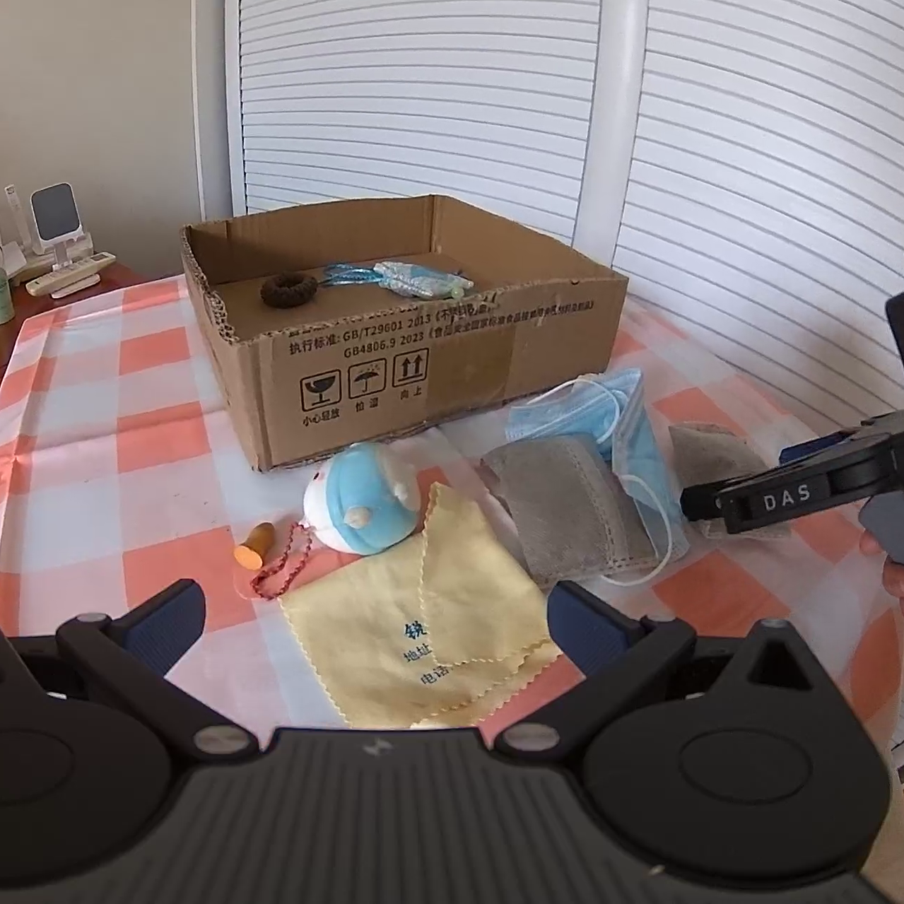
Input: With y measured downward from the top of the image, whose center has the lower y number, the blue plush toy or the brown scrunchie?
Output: The brown scrunchie
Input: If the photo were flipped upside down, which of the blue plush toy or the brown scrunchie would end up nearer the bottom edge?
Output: The brown scrunchie
